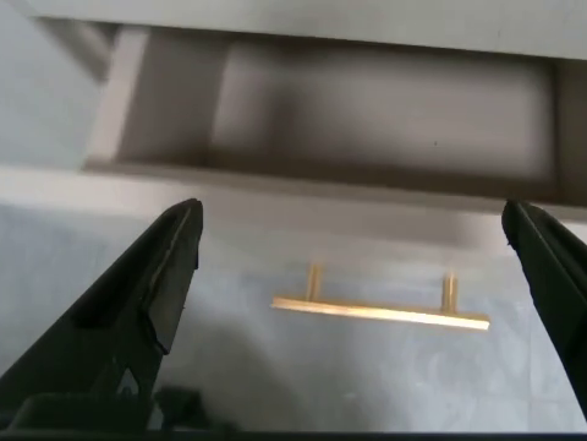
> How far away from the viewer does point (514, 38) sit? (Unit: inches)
7.4 inches.
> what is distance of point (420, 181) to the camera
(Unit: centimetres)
35.8 centimetres.
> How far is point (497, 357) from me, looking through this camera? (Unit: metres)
0.628 metres.
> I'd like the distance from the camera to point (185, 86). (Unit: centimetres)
31.4 centimetres.
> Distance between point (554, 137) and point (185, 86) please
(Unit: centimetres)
32.0 centimetres.
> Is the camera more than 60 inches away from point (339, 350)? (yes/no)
No.
